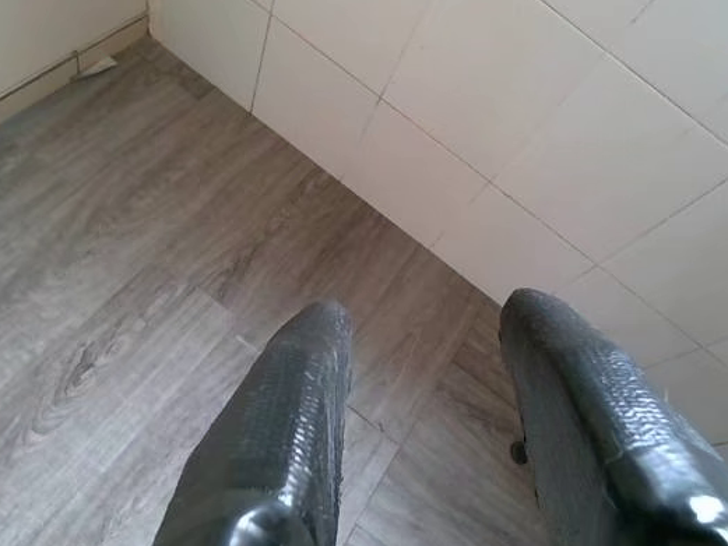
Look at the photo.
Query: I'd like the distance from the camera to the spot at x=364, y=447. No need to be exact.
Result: ~74 centimeters
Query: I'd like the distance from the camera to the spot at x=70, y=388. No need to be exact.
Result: ~66 centimeters
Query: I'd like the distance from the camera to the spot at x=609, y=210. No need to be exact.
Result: ~67 centimeters
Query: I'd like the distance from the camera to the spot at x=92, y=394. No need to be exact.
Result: ~67 centimeters
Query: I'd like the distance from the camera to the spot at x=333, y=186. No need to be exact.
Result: ~91 centimeters
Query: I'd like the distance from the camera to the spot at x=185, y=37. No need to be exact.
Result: ~87 centimeters
